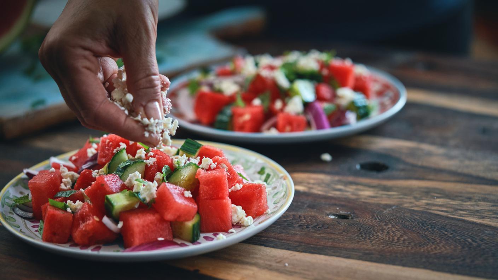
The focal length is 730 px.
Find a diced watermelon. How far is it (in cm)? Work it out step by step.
Pixel: (144, 226)
Edges: (122, 226), (171, 228)
Span in the image = √((171 − 122)² + (228 − 226)²) = 49 px
Actual span ≈ 3.5 cm
Distance from the camera = focal length × actual span / span in the image = 730 × 3.5 / 49 = 52.1 cm
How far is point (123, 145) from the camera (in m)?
0.604
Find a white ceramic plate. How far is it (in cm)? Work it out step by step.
Pixel: (299, 136)
Edges: (181, 126), (404, 104)
Span in the image = √((404 − 181)² + (126 − 104)²) = 224 px
Actual span ≈ 23.1 cm
Distance from the camera = focal length × actual span / span in the image = 730 × 23.1 / 224 = 75.3 cm
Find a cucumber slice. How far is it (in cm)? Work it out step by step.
Pixel: (120, 203)
Edges: (105, 209), (136, 197)
Span in the image = √((136 − 105)² + (209 − 197)²) = 33 px
Actual span ≈ 2.5 cm
Distance from the camera = focal length × actual span / span in the image = 730 × 2.5 / 33 = 55.3 cm
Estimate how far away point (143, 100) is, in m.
0.542
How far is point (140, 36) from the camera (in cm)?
53.2
